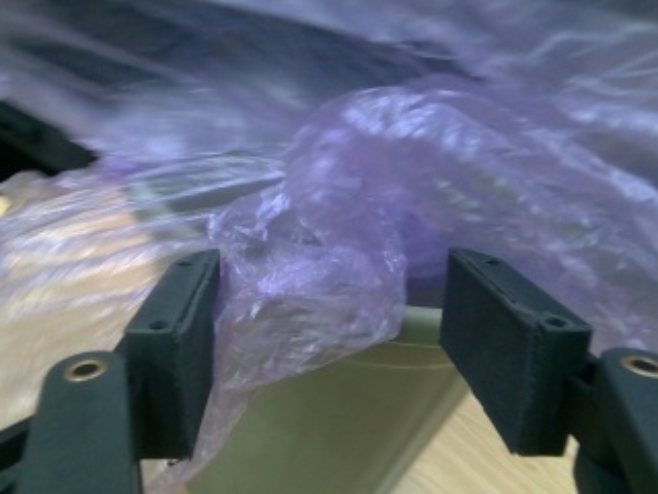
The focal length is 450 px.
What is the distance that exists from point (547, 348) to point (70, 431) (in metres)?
0.070

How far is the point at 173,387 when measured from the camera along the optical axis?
6.9 cm

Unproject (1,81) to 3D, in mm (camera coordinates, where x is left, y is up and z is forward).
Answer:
(116, 59, 148)

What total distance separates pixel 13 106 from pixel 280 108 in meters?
0.096

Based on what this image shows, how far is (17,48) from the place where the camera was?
0.153 m

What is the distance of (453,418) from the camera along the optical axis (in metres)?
0.367

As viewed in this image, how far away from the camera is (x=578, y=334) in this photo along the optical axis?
2.85 inches

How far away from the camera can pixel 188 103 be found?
6.07 inches

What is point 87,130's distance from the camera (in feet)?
0.503

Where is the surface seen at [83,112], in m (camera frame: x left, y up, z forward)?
(0.089, 0.049, 0.154)

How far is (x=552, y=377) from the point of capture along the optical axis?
76 mm

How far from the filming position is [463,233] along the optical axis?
120 millimetres

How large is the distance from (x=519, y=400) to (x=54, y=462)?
70 millimetres

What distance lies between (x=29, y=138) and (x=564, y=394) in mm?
180

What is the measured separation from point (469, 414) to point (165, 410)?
354 mm

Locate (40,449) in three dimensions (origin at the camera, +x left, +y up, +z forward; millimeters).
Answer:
(33, -23, 49)

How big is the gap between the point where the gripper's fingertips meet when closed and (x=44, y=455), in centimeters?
7.4

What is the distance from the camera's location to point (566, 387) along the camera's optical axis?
0.076 m

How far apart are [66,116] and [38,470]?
142 millimetres
